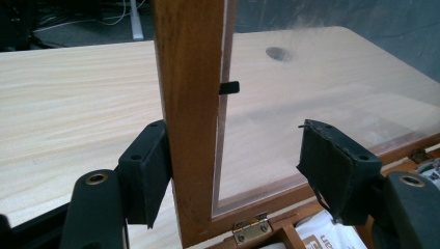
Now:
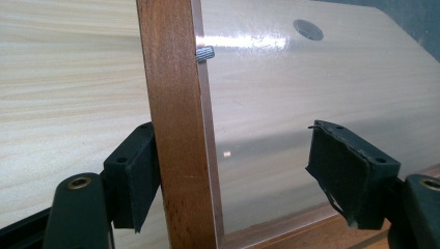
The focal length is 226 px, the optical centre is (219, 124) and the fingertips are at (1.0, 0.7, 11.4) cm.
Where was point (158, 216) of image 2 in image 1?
[168, 207]
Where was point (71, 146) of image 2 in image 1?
[98, 166]
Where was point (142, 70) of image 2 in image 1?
[146, 104]
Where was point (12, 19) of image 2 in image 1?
[49, 84]
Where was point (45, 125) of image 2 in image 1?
[78, 153]
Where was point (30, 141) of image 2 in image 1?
[70, 165]
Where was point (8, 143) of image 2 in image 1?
[55, 168]
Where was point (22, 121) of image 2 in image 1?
[62, 153]
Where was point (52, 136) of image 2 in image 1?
[83, 160]
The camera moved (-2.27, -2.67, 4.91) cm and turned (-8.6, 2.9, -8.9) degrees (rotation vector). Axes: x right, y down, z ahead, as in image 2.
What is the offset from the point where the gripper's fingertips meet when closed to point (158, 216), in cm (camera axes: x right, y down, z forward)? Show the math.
In image 1: (168, 207)
Lens distortion: small
Corrected for the turn = (168, 207) rotated by (8.6, -2.9, 8.9) degrees = (149, 162)
Disparity in y = 162 - 216 = -54 px
Pixels from centre = 162 - 124 = 38 px
Depth = (focal length * move down - pixels from centre * move ahead) / disparity = (226 * (-2.67) - 38 * 4.91) / (-54) = (-603.42 - 186.58) / (-54) = -790 / (-54) = 14.6 cm
Right of the camera = (x - centre x) * depth / focal length = (158 - 219) * 14.6 / 226 = -3.9 cm
Down from the camera = (y - centre y) * depth / focal length = (216 - 124) * 14.6 / 226 = 5.9 cm
Offset = (right, down, depth) - fingertips = (-3.9, 5.9, 14.6) - (1.0, 0.7, 11.4) = (-4.9, 5.2, 3.2) cm
Between the fingers? no
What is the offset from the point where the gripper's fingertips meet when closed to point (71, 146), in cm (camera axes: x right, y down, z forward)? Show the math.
In image 1: (98, 166)
Lens distortion: small
Corrected for the turn = (98, 166) rotated by (8.6, -2.9, 8.9) degrees = (82, 112)
Disparity in y = 112 - 146 = -34 px
Pixels from centre = 112 - 124 = -12 px
Depth = (focal length * move down - pixels from centre * move ahead) / disparity = (226 * (-2.67) - (-12) * 4.91) / (-34) = (-603.42 - (-58.92)) / (-34) = -544.5 / (-34) = 16.0 cm
Right of the camera = (x - centre x) * depth / focal length = (71 - 219) * 16.0 / 226 = -10.5 cm
Down from the camera = (y - centre y) * depth / focal length = (146 - 124) * 16.0 / 226 = 1.6 cm
Offset = (right, down, depth) - fingertips = (-10.5, 1.6, 16.0) - (1.0, 0.7, 11.4) = (-11.5, 0.9, 4.6) cm
Between the fingers? no
